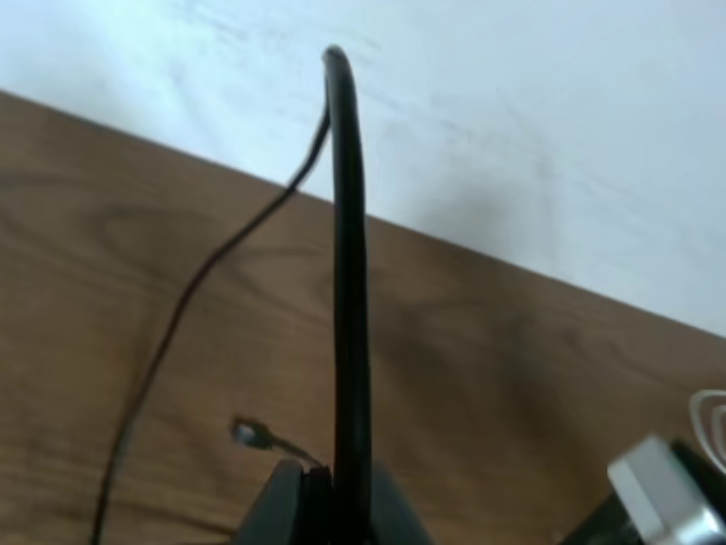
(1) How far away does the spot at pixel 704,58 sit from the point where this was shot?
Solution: Approximately 0.466 m
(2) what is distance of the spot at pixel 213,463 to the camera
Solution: Approximately 0.407 m
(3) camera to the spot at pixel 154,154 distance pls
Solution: Approximately 0.508 m
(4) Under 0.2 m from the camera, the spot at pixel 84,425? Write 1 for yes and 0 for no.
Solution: 0
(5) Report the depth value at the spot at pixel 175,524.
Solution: Approximately 0.374 m
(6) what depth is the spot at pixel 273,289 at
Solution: Approximately 0.506 m
